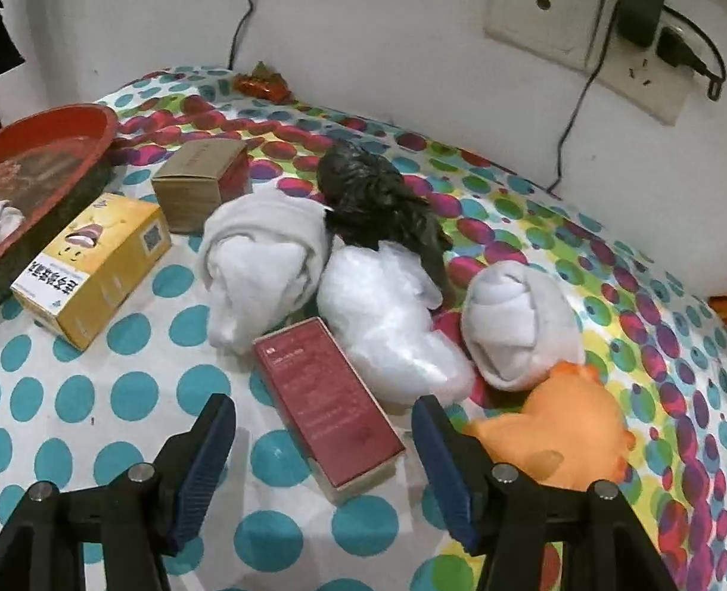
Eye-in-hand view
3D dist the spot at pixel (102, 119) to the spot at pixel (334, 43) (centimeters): 23.9
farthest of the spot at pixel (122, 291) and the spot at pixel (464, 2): spot at pixel (464, 2)
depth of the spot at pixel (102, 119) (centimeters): 25.3
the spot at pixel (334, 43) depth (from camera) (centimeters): 30.0
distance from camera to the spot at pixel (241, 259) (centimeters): 13.4
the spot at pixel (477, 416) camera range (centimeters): 15.3
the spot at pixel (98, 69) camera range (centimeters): 49.7
